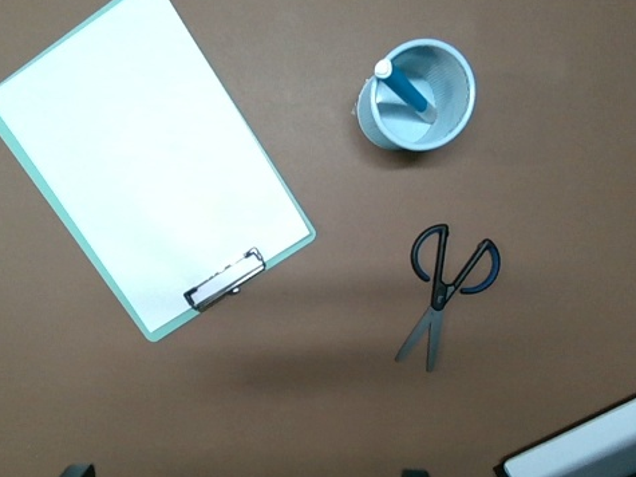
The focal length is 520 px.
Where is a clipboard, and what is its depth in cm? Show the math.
Position in the image: (121, 122)
Edges: (63, 37), (241, 284)
Apparent size = sqrt((241 - 63)^2 + (284 - 37)^2) = 304 px
Physical size: about 30.7 cm
Depth = focal length * physical size / apparent size = 520 * 30.7 / 304 = 52.5 cm
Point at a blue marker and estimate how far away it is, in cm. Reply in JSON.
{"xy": [386, 73], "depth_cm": 41.4}
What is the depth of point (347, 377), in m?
0.59
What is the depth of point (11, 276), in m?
0.57
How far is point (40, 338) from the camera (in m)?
0.58
